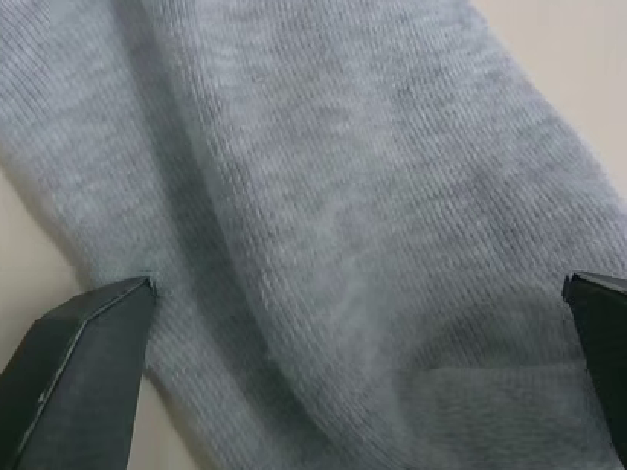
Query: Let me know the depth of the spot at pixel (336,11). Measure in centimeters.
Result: Roughly 10.7 cm.
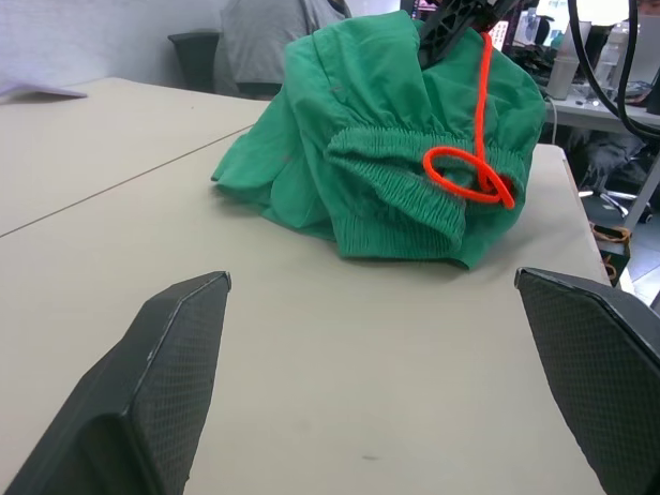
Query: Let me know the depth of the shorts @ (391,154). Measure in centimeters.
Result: Roughly 28.1 cm.
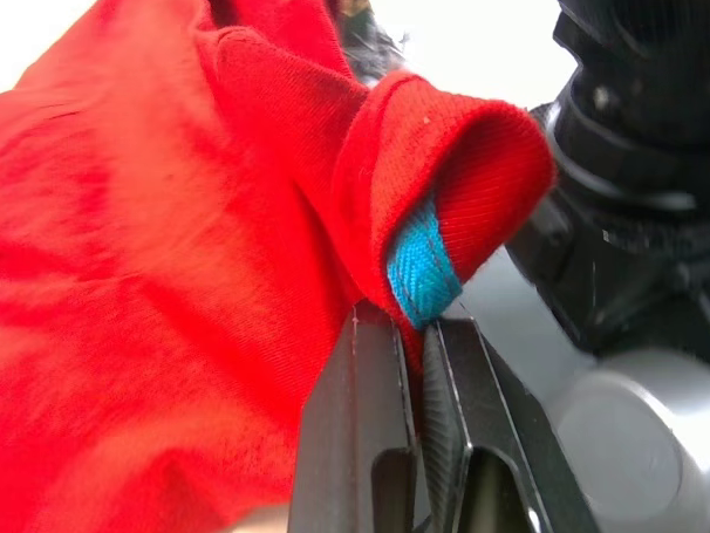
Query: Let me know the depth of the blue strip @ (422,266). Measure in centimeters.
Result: Roughly 7.2 cm.
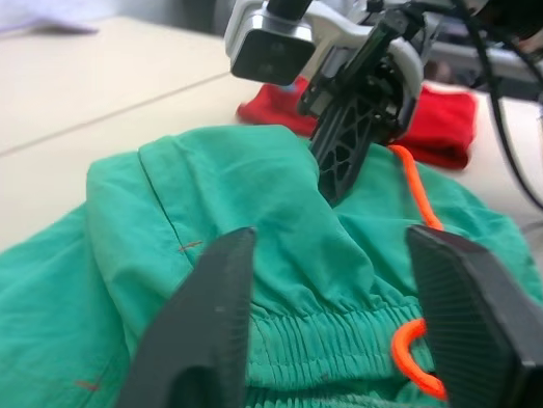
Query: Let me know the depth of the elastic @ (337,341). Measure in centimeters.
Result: Roughly 13.7 cm.
